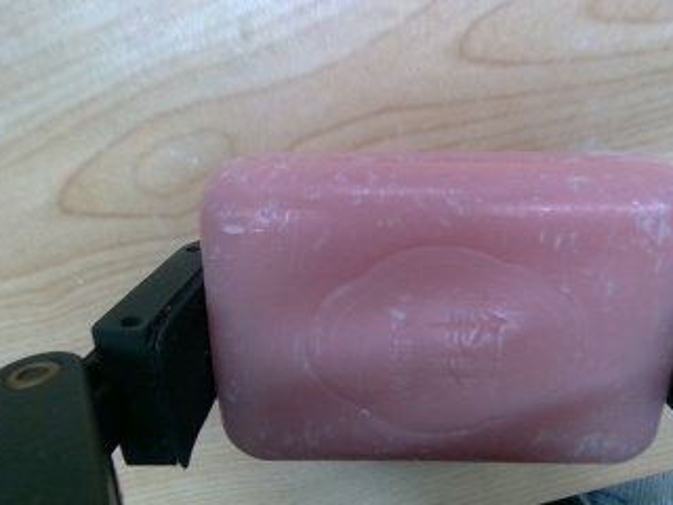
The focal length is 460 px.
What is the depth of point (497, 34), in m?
0.095
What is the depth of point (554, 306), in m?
0.066
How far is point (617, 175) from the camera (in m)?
0.062
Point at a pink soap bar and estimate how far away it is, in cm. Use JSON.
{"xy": [451, 289], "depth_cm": 6.6}
